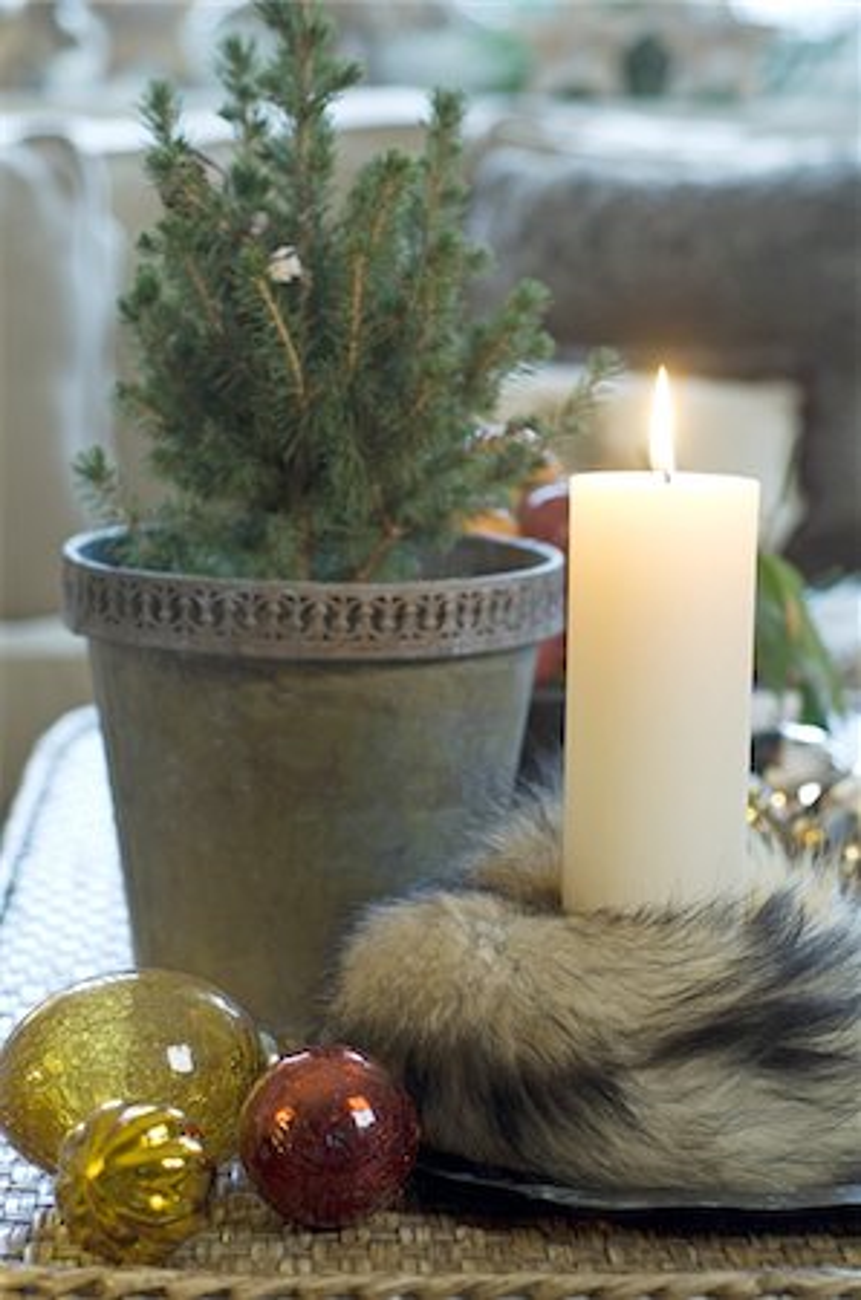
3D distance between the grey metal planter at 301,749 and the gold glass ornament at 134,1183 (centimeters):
26.4
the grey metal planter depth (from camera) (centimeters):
128.8
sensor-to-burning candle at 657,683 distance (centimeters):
114.3
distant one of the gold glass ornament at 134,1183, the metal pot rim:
metal pot rim
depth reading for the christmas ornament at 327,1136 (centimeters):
108.2
